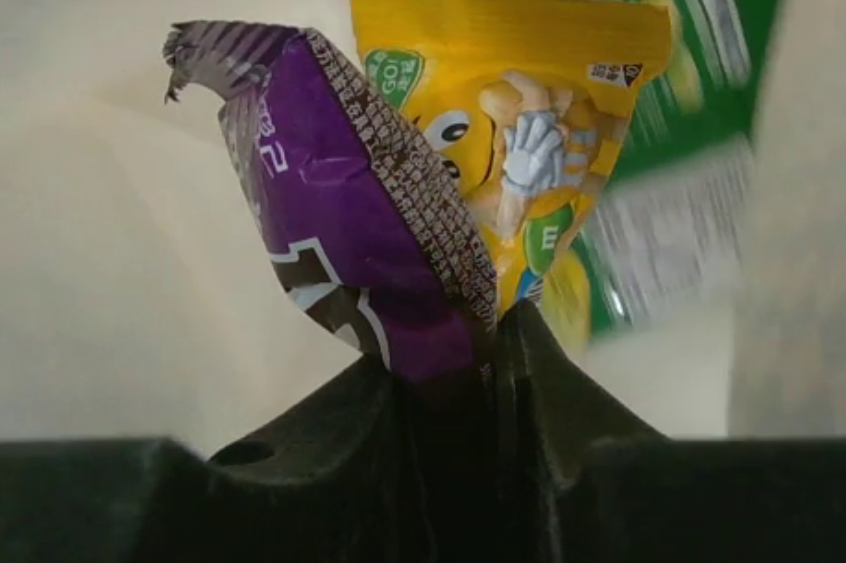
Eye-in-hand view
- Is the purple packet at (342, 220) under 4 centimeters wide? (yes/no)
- yes
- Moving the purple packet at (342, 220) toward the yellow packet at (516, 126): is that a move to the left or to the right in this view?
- right
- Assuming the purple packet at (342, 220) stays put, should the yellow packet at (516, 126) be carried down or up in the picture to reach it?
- down
